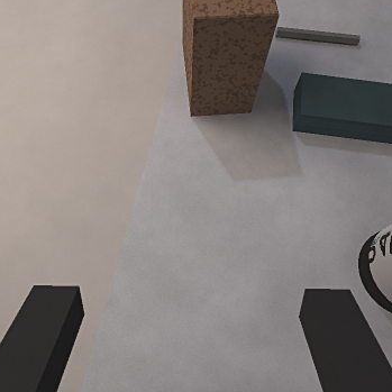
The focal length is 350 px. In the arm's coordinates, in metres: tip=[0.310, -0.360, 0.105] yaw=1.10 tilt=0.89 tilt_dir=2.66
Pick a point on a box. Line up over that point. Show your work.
Box: at (226, 46)
Spot straight below the gripper: (188, 322)
Gap right in the picture ≈ 0.019 m
Gap up in the picture ≈ 0.154 m
Picture right, in the arm's axes = (cos(yaw), sin(yaw)) = (cos(1.10), sin(1.10)) = (0.454, 0.891)
Picture up, in the arm's axes = (-sin(yaw), cos(yaw)) = (-0.891, 0.454)
Move = gap right × picture right + gap up × picture up = 0.019 × (0.454, 0.891) + 0.154 × (-0.891, 0.454) = (-0.129, 0.087) m
New position = tip + move = (0.310, -0.360) + (-0.129, 0.087) = (0.181, -0.273) m
Distance to move = √((-0.129)² + 0.087²) = 0.156 m
Already lined up (within 0.02 m)? 0.156 ≥ 0.02, so no
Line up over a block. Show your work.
Block: at (361, 109)
Spot straight below the gripper: (188, 322)
Gap right in the picture ≈ 0.122 m
Gap up in the picture ≈ 0.148 m
Picture right, in the arm's axes = (cos(yaw), sin(yaw)) = (cos(1.10), sin(1.10)) = (0.454, 0.891)
Picture up, in the arm's axes = (-sin(yaw), cos(yaw)) = (-0.891, 0.454)
Move = gap right × picture right + gap up × picture up = 0.122 × (0.454, 0.891) + 0.148 × (-0.891, 0.454) = (-0.076, 0.176) m
New position = tip + move = (0.310, -0.360) + (-0.076, 0.176) = (0.234, -0.184) m
Distance to move = √((-0.076)² + 0.176²) = 0.192 m
Already lined up (within 0.02 m)? 0.192 ≥ 0.02, so no
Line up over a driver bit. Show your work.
Driver bit: at (317, 36)
Spot straight below the gripper: (188, 322)
Gap right in the picture ≈ 0.106 m
Gap up in the picture ≈ 0.233 m
Picture right, in the arm's axes = (cos(yaw), sin(yaw)) = (cos(1.10), sin(1.10)) = (0.454, 0.891)
Picture up, in the arm's axes = (-sin(yaw), cos(yaw)) = (-0.891, 0.454)
Move = gap right × picture right + gap up × picture up = 0.106 × (0.454, 0.891) + 0.233 × (-0.891, 0.454) = (-0.159, 0.200) m
New position = tip + move = (0.310, -0.360) + (-0.159, 0.200) = (0.151, -0.160) m
Distance to move = √((-0.159)² + 0.200²) = 0.256 m
Already lined up (within 0.02 m)? 0.256 ≥ 0.02, so no
